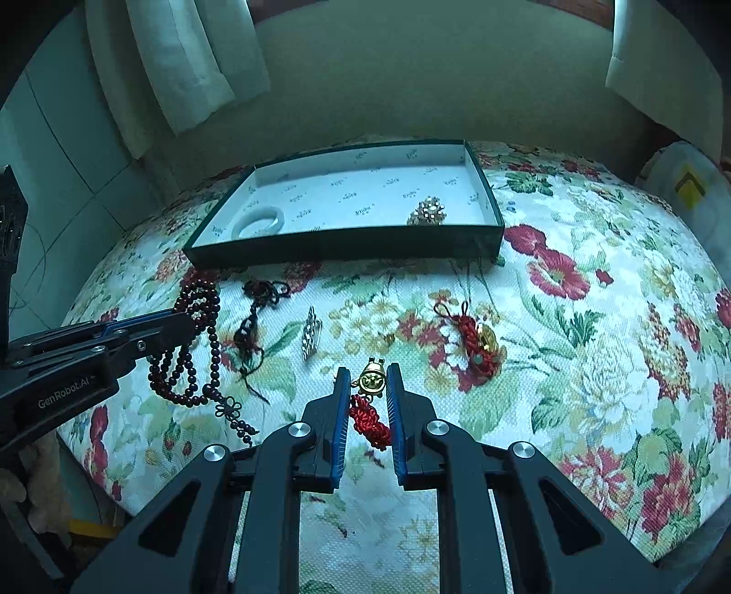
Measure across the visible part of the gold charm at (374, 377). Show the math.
Physical span ~ 1.6 cm
Edge pixels: (363, 394), (383, 365)
Span in pixels = sqrt((383 - 363)**2 + (394 - 365)**2) = 35 px
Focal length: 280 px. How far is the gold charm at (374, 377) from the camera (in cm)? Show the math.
Depth = focal length * physical span / span in pixels = 280 * 1.6 / 35 = 12.8 cm
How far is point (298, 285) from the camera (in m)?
0.243
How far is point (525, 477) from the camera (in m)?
0.051
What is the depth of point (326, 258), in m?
0.254
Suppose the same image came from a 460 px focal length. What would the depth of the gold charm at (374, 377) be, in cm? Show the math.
Depth = focal length * physical span / span in pixels = 460 * 1.6 / 35 = 21.0 cm
